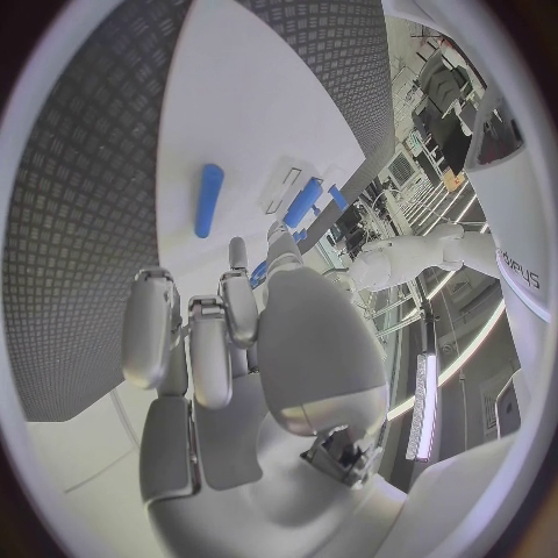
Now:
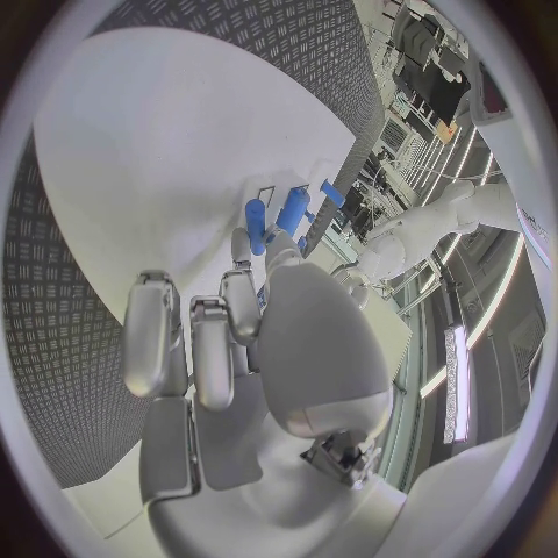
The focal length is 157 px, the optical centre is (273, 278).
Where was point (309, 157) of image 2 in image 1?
[327, 159]
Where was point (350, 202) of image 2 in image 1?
[348, 219]
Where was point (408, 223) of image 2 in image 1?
[398, 246]
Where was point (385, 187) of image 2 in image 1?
[383, 212]
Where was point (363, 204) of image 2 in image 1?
[360, 224]
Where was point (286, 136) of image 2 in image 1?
[316, 137]
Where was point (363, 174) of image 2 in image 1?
[365, 195]
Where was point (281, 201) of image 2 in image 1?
[302, 185]
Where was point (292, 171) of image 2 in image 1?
[313, 165]
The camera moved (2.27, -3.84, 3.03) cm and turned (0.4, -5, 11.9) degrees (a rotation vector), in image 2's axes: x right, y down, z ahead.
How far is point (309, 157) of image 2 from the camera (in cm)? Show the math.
Match in image 1: (327, 159)
Lens distortion: too large to triangulate
Estimated depth ≈ 15.7 cm
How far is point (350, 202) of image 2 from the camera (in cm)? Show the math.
Match in image 1: (348, 219)
Lens distortion: too large to triangulate
Estimated depth ≈ 154.1 cm
